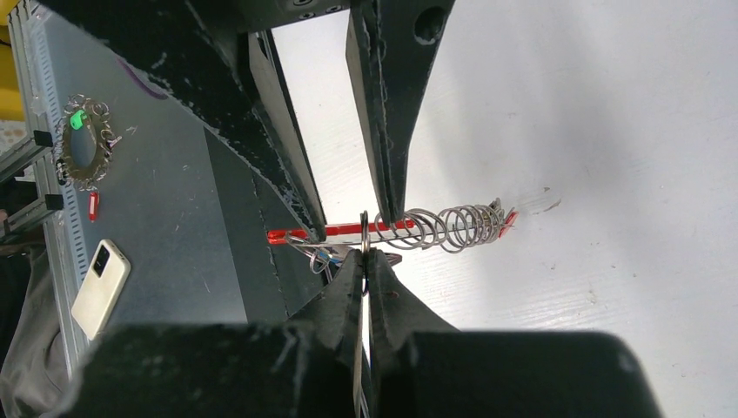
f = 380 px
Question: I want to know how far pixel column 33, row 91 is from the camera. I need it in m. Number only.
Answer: 0.725

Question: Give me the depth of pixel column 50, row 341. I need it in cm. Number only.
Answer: 74.0

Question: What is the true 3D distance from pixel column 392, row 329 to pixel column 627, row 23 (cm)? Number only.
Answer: 37.6

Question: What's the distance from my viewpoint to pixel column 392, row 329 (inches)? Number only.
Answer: 2.9

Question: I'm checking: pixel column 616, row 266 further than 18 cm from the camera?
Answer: Yes

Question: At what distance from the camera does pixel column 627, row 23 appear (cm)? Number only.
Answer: 31.9

